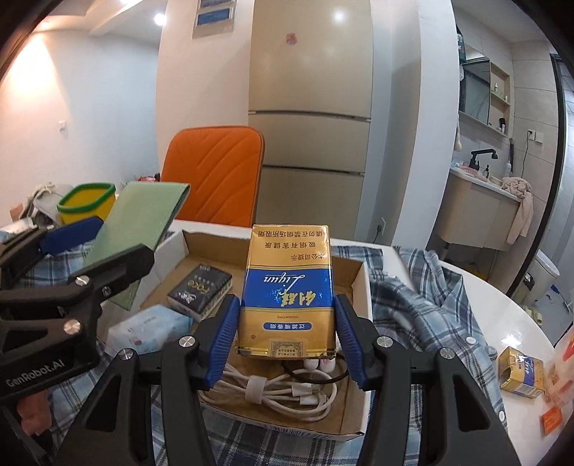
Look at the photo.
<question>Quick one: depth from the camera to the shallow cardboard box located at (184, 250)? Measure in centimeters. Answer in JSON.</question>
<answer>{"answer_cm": 27.8}</answer>
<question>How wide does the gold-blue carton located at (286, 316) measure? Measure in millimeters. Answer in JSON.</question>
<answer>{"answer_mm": 51}</answer>
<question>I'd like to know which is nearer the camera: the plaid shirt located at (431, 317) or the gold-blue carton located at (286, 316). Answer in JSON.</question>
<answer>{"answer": "gold-blue carton"}</answer>
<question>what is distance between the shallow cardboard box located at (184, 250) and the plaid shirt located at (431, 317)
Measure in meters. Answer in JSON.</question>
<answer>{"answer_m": 0.307}</answer>
